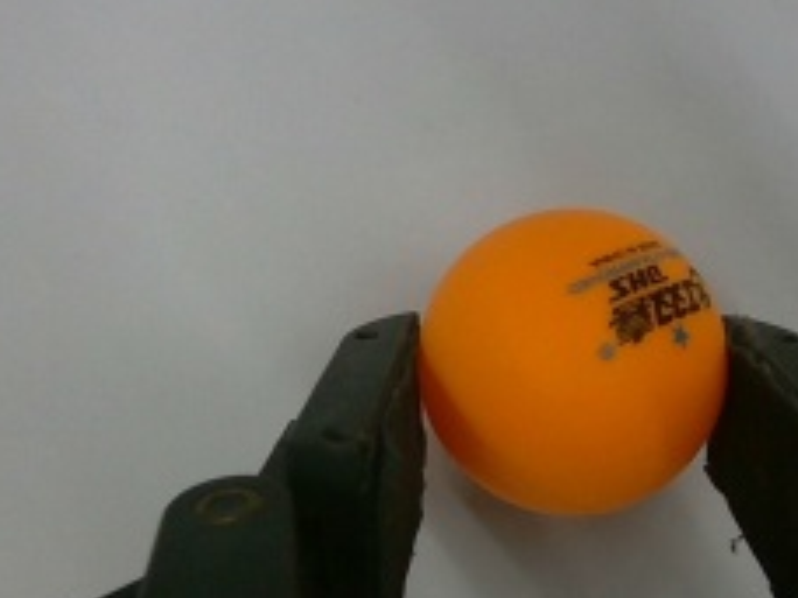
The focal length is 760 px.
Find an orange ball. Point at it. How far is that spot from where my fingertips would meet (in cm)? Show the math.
Where the fingertips would meet: at (566, 375), depth ≈ 11.2 cm
Orange ball: at (572, 330), depth ≈ 7.1 cm
Forward = object depth - fingertip depth = 7.1 - 11.2 = -4.1 cm
Right of the fingertips ≈ -0.3 cm
Down from the fingertips ≈ -0.7 cm
Total distance = √(forward² + right² + down²) = √((-4.1)² + (-0.3)² + (-0.7)²) = 4.2 cm
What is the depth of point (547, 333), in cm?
7.1
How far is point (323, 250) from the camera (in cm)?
12.5
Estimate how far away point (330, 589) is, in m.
0.069
